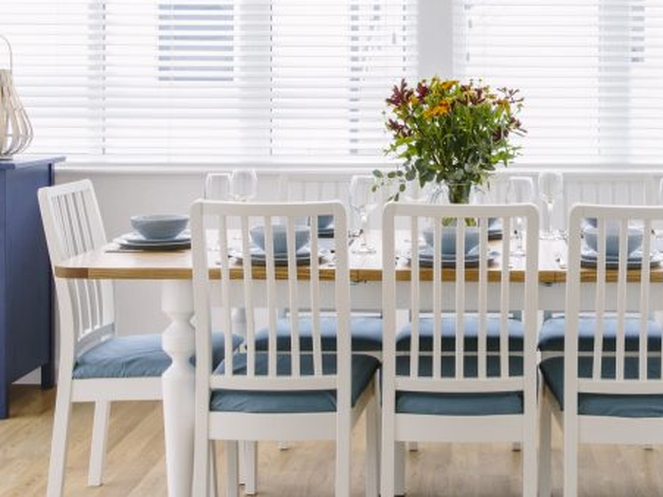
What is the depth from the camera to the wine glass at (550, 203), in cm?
310.9
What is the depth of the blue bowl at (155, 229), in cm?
295.9
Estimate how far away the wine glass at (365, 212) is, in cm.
307.2
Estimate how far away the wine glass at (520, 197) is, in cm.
318.8
